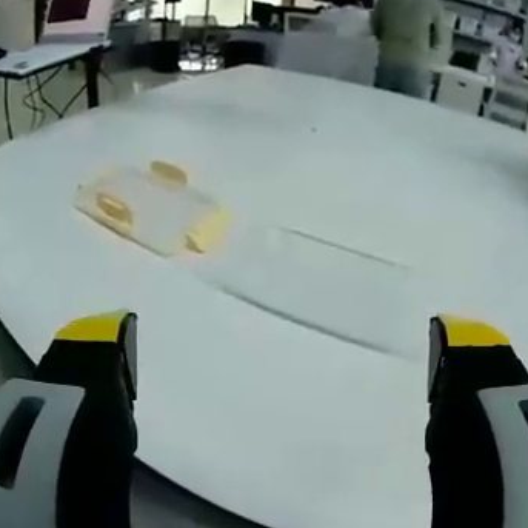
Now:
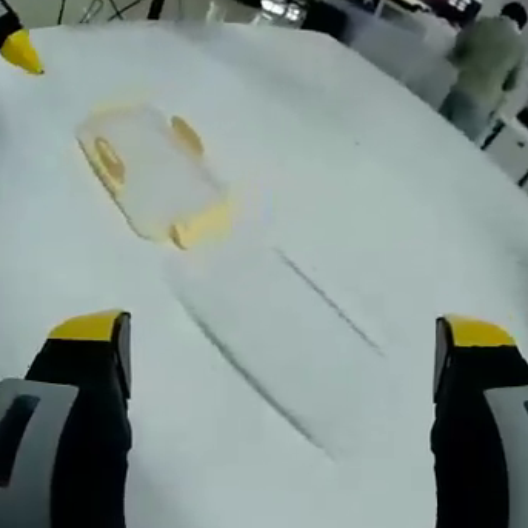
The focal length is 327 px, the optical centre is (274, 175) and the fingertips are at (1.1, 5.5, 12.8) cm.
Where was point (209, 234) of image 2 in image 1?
[218, 235]
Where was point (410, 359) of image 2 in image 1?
[436, 264]
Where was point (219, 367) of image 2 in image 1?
[275, 323]
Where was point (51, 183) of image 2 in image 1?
[67, 246]
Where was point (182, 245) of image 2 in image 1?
[200, 250]
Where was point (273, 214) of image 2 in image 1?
[264, 204]
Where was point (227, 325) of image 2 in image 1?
[269, 294]
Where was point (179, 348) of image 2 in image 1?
[234, 323]
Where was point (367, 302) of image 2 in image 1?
[378, 237]
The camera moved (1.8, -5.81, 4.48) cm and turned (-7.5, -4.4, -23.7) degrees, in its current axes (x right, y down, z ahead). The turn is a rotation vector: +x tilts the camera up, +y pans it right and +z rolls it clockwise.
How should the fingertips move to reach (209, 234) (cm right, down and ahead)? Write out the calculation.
Same point in image 1: (218, 235)
Lens distortion: small
Corrected for the turn = (218, 235) rotated by (7.5, 4.4, 23.7) degrees = (233, 171)
Disparity in y = 171 - 234 = -63 px
Pixels from centre = 171 - 175 = -4 px
Depth = (focal length * move down - pixels from centre * move ahead) / disparity = (327 * (-5.81) - (-4) * 4.48) / (-63) = (-1899.87 - (-17.92)) / (-63) = -1881.95 / (-63) = 29.9 cm
Right of the camera ≈ -6.1 cm
Down from the camera ≈ 5.5 cm
Offset = (right, down, depth) - fingertips = (-6.1, 5.5, 29.9) - (1.1, 5.5, 12.8) = (-7.2, 0.0, 17.1) cm
If I closed now, would that point be between the fingertips? no
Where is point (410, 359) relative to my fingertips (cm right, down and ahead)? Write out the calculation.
Same point in image 1: (436, 264)
Lens distortion: too large to triangulate
Estimated depth ≈ 26.6 cm
Right of the camera ≈ 13.4 cm
Down from the camera ≈ 18.2 cm
Offset = (right, down, depth) - fingertips = (13.4, 18.2, 26.6) - (1.1, 5.5, 12.8) = (12.3, 12.7, 13.8) cm
If I closed now, would that point be between the fingertips? no
